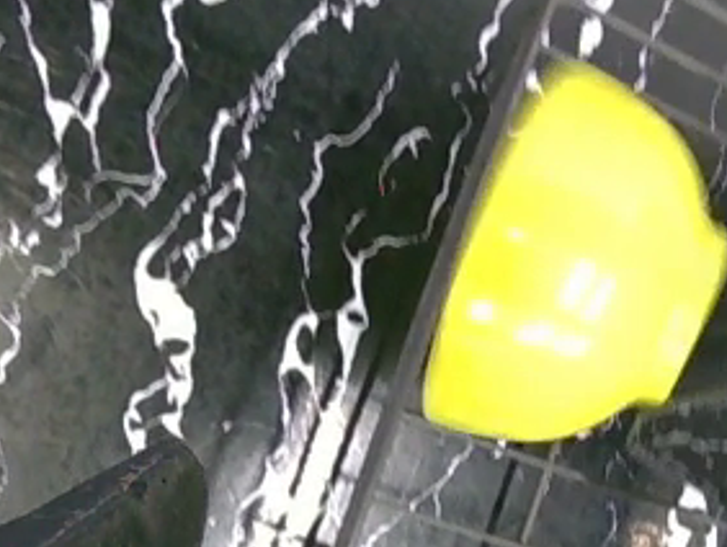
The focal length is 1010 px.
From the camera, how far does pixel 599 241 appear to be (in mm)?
248

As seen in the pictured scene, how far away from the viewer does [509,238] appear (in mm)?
248

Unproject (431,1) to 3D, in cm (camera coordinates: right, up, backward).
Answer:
(2.5, 9.7, -36.8)

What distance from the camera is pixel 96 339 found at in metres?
0.340

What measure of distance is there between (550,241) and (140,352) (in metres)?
0.157

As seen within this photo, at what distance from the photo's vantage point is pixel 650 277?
0.252 meters

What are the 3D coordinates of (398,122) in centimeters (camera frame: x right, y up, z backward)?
(1.3, 5.3, -36.4)

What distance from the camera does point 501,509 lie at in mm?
366

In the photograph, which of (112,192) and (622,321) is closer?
(622,321)

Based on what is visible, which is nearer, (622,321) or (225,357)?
(622,321)

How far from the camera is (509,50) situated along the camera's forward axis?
14.70 inches

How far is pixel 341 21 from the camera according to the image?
36.1 cm

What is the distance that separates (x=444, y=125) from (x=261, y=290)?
0.291 ft

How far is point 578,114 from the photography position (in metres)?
0.260

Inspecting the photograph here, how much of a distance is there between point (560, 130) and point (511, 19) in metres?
0.131

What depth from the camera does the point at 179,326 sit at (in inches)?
13.60

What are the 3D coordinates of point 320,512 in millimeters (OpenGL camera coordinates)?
(-14, -84, -353)

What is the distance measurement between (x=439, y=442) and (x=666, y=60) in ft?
0.565

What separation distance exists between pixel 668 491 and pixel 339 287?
153 millimetres

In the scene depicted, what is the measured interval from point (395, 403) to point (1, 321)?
131 millimetres
